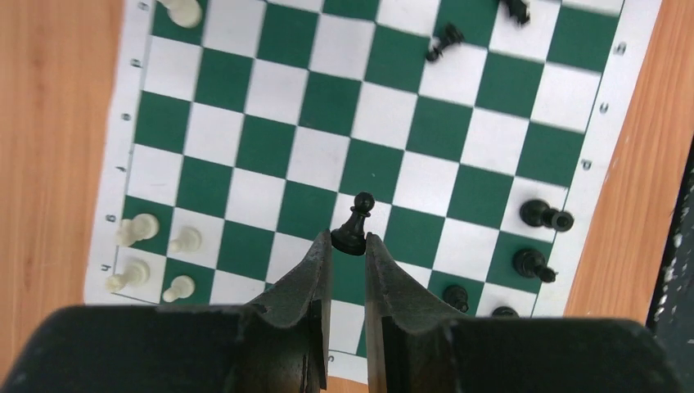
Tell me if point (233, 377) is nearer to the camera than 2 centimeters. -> no
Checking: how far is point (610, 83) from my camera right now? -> approximately 0.223 meters
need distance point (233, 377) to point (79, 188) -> approximately 0.290 meters
